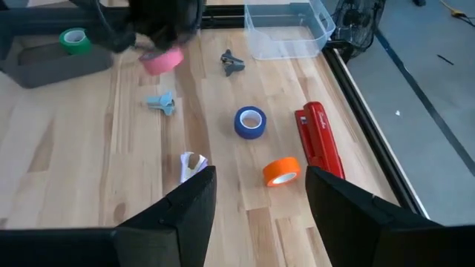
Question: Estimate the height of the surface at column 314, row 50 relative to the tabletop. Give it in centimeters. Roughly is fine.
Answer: 2

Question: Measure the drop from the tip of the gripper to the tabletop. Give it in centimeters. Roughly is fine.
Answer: 30

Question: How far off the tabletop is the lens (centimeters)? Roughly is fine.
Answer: 40

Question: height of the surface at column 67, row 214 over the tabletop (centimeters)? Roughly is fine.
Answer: 0

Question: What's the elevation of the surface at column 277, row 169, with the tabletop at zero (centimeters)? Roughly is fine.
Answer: 6

